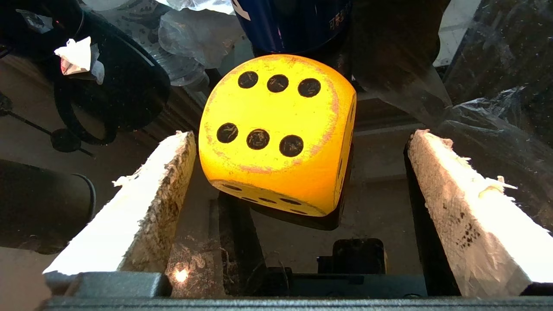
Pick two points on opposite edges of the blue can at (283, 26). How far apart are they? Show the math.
Real span ≈ 5.9 cm
Endpoints: (242, 26), (345, 26)
Span in the image = 345 − 242 = 103 px
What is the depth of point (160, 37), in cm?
21.4
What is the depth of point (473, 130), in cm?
12.7
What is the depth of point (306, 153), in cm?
9.1
